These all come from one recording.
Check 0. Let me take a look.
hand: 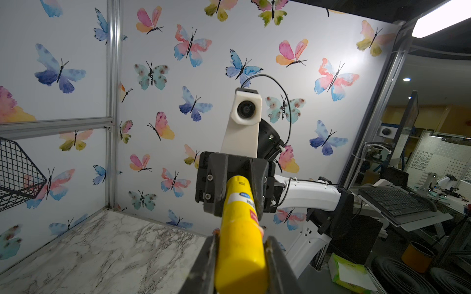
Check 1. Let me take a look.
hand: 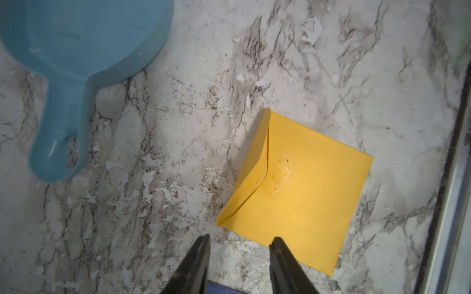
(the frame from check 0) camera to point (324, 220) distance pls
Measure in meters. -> ~0.404 meters.
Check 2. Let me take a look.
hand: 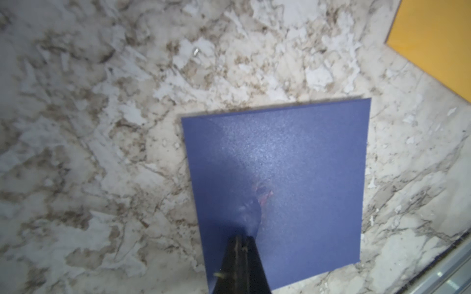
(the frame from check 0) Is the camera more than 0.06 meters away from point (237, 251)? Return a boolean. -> True
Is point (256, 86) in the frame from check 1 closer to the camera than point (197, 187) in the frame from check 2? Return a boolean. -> False
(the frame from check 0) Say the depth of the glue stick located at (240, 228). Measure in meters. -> ~0.089 meters.
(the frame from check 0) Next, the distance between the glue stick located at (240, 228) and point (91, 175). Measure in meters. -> ~0.841 meters.
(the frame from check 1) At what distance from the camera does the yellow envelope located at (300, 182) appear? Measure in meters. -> ~0.146 meters.
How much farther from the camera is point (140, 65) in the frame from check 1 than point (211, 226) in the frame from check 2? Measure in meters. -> 0.064 meters.
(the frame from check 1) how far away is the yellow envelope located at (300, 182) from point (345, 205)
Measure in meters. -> ~0.044 meters.
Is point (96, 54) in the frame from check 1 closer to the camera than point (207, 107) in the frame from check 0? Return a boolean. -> True
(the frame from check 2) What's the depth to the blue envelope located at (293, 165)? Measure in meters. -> ~0.095 meters.
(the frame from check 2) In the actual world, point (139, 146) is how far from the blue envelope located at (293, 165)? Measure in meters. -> ~0.082 meters.
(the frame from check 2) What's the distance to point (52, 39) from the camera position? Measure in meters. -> ~0.066 meters.
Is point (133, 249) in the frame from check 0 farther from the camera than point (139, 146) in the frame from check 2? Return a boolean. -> True
